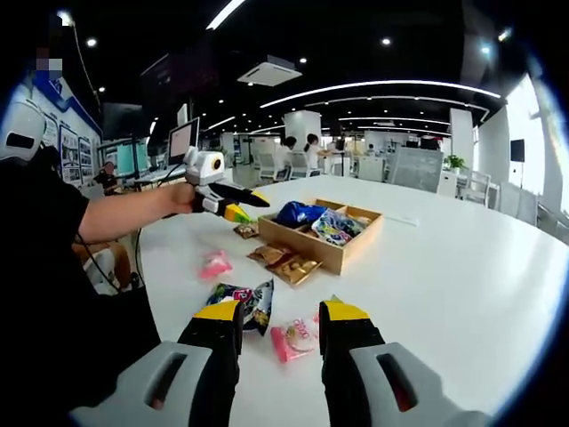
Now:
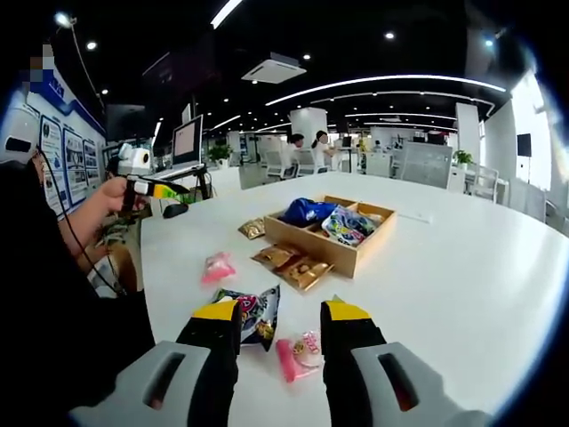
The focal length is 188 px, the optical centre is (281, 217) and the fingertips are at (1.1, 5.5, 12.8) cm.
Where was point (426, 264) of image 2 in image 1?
[410, 263]
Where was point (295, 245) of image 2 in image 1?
[287, 245]
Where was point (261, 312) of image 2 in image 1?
[257, 302]
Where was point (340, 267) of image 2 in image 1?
[328, 264]
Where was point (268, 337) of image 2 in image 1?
[264, 324]
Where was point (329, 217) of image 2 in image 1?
[319, 219]
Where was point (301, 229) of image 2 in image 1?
[293, 229]
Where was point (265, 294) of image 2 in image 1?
[260, 287]
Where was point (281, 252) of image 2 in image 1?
[274, 250]
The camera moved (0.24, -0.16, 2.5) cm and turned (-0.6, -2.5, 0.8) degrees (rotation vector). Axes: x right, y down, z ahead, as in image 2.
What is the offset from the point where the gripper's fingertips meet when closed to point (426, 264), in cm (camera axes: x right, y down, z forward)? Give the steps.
Same point in image 1: (410, 263)
Lens distortion: too large to triangulate
Depth by eye ≈ 23.2 cm
Right of the camera ≈ 23.8 cm
Down from the camera ≈ 7.8 cm
Offset = (right, down, depth) - fingertips = (23.8, 7.8, 23.2) - (1.1, 5.5, 12.8) = (22.7, 2.3, 10.4) cm
If I closed now, would that point be between the fingertips? no
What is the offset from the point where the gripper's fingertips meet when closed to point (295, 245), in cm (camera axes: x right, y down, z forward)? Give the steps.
Same point in image 1: (287, 245)
Lens distortion: small
Without the rotation = (287, 245) rotated by (0.6, 2.5, -0.8) degrees = (296, 243)
Disparity in y = 243 - 245 = -2 px, too small to triangulate
Depth by eye ≈ 31.3 cm
Right of the camera ≈ 2.4 cm
Down from the camera ≈ 4.9 cm
Offset = (right, down, depth) - fingertips = (2.4, 4.9, 31.3) - (1.1, 5.5, 12.8) = (1.3, -0.6, 18.5) cm
If I closed now, would that point be between the fingertips? no
